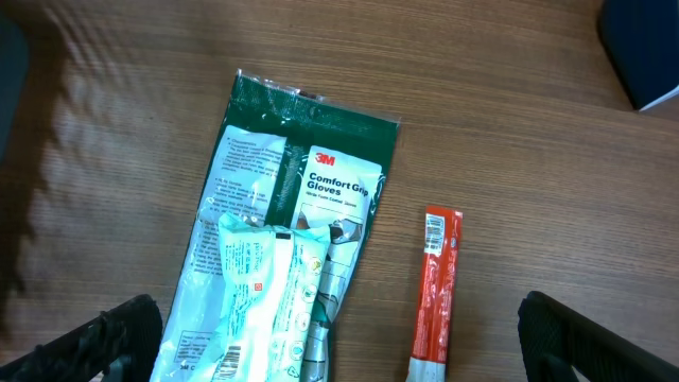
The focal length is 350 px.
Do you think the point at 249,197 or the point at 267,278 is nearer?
the point at 267,278

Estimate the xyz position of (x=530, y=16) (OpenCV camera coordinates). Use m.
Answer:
(0.183, -0.170, 0.329)

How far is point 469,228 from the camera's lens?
298mm

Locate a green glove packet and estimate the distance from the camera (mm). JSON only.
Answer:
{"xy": [308, 202], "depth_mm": 269}

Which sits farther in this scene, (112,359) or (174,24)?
(174,24)

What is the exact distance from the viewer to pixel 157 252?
0.265 meters

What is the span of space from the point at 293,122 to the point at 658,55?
330mm

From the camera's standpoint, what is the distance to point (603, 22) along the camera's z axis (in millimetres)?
332

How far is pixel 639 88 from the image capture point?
32.0 centimetres

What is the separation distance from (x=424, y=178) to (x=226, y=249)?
171mm

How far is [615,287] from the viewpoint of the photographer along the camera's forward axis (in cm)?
30.8

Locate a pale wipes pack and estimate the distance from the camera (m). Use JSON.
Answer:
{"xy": [260, 308], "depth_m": 0.235}

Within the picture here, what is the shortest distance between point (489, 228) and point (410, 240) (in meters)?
0.073

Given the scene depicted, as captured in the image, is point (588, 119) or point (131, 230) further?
point (588, 119)

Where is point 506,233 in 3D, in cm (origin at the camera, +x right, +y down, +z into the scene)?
(14.5, 3.7, 30.1)

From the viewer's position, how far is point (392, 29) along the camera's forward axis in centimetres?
31.0

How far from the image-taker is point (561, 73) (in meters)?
0.326

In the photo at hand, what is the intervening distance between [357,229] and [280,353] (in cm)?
10.4

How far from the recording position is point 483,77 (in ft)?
1.035
